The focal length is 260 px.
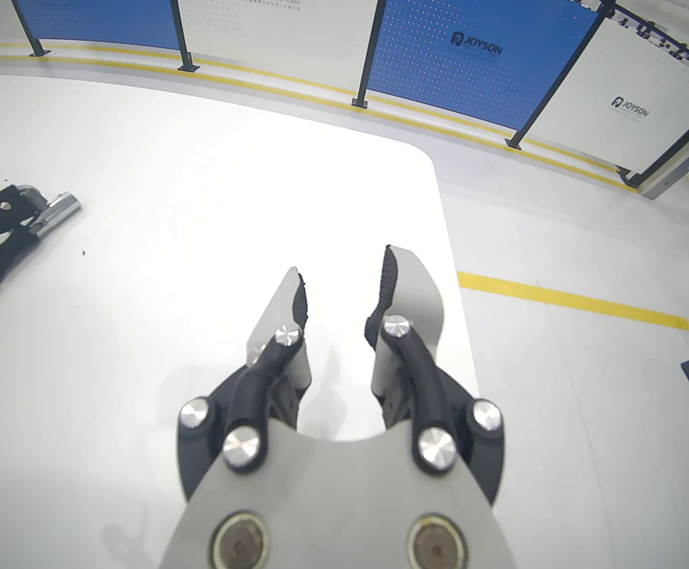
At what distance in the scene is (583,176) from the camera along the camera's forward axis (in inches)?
86.91

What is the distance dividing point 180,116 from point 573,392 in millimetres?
1590

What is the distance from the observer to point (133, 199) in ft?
0.87

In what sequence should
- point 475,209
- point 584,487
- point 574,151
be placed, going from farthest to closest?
point 574,151, point 475,209, point 584,487

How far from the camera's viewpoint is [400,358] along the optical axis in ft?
0.26

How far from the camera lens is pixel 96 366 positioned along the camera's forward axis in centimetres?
17.6

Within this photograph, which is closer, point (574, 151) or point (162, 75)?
point (162, 75)

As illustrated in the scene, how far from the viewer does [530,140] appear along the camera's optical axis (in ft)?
7.51

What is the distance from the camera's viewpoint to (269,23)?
5.855ft

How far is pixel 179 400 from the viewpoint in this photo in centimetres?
17.6

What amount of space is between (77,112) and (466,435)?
1.825 ft

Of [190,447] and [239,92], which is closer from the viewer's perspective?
[190,447]

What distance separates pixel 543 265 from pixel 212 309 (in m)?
1.77

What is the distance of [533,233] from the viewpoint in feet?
5.25

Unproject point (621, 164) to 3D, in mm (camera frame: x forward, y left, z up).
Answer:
(2176, -2549, 1020)

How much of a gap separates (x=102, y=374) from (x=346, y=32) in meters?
2.46

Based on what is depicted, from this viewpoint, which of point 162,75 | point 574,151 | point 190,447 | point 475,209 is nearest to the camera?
point 190,447

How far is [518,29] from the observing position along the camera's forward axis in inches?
63.38

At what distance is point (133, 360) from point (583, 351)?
5.466 feet

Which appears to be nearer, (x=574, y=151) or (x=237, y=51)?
(x=237, y=51)

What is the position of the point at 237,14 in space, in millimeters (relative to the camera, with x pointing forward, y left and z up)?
(1749, 780, 1915)

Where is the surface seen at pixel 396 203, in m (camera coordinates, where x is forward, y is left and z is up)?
(0.337, -0.069, 0.094)

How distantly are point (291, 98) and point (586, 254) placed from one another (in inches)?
94.68
